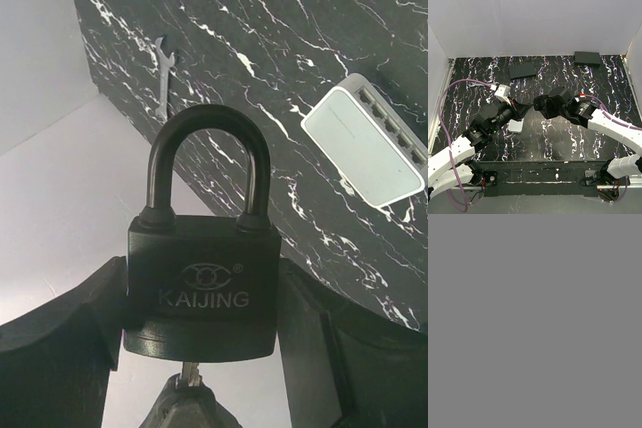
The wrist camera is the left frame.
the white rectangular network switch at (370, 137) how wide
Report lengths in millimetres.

About 69 millimetres

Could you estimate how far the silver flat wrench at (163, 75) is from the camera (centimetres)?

About 53.8 centimetres

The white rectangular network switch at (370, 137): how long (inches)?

About 4.1 inches

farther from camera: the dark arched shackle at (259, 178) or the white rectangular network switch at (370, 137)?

The white rectangular network switch

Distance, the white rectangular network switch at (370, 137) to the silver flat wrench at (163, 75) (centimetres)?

About 33.5 centimetres

